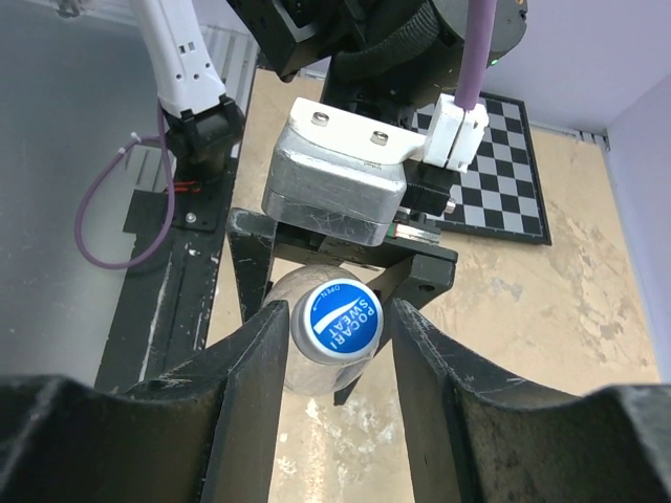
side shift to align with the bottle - 0.001m left.
